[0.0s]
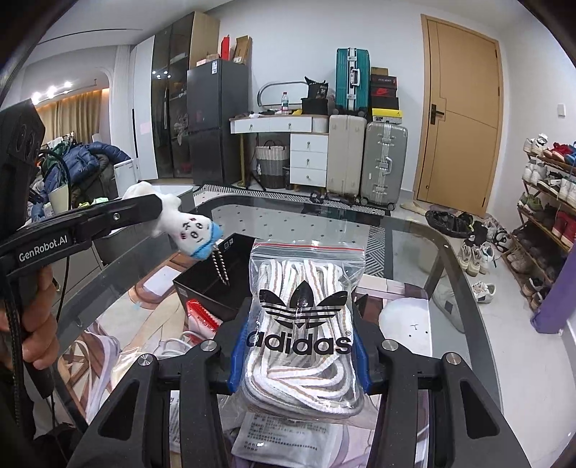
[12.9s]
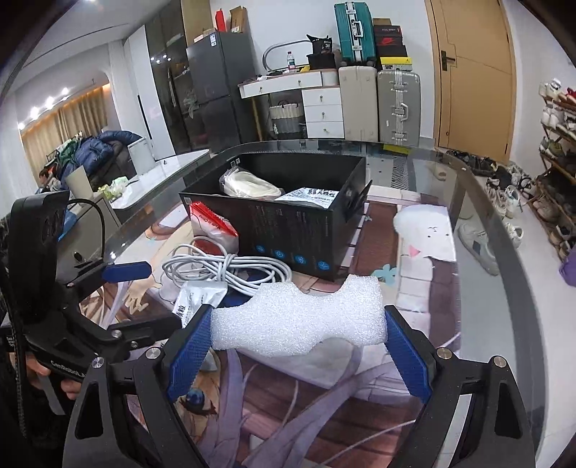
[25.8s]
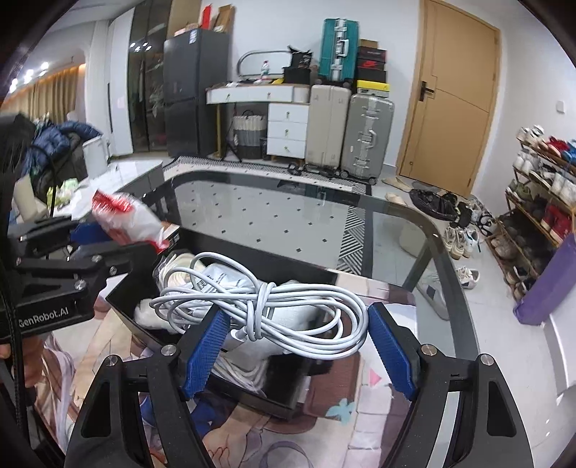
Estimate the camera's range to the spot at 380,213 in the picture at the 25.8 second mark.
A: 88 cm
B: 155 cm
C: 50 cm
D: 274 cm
C: 50 cm
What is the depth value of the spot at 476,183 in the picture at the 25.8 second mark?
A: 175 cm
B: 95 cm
A: 175 cm
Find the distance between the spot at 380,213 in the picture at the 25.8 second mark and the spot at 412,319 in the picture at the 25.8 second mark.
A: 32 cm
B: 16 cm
A: 32 cm
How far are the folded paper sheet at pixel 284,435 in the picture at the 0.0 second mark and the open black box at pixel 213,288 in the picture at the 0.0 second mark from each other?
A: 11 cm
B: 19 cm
B: 19 cm
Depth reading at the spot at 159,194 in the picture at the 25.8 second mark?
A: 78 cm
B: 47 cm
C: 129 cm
B: 47 cm
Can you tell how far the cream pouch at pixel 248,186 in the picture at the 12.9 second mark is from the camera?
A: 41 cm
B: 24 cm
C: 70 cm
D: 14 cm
B: 24 cm
